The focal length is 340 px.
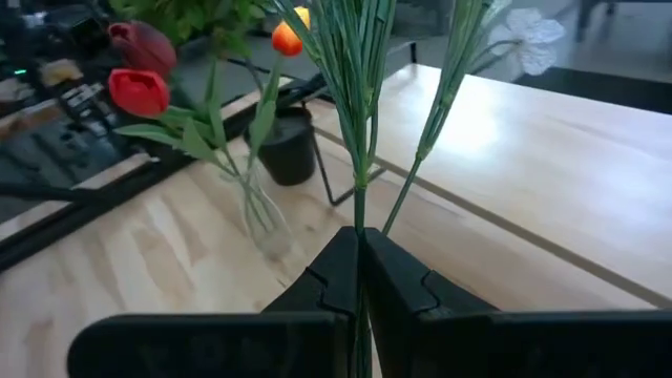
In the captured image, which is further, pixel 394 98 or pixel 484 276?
pixel 394 98

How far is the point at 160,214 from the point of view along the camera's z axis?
2.029 feet

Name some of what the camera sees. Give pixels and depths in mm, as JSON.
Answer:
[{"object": "maroon tulip", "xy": [139, 91], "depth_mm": 243}]

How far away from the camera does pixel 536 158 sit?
0.305 metres

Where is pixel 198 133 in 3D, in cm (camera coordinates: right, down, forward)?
(-12.5, -4.9, 31.7)

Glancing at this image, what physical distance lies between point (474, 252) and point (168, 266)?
43.4 cm

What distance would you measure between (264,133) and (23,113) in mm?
1461

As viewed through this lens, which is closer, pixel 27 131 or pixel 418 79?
pixel 418 79

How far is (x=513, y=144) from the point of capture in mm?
325

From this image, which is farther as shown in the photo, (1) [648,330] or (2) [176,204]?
(2) [176,204]

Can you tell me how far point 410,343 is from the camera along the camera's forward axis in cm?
6.2

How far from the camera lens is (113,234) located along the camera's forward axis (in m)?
0.605

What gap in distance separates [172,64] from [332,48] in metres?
0.218

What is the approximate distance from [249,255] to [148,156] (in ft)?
1.360

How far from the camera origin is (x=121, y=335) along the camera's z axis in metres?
0.036

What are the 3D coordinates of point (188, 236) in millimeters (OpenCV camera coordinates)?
(-237, 81, 556)

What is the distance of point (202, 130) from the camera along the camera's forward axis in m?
0.325

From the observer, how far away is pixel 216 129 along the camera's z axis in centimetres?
34.9
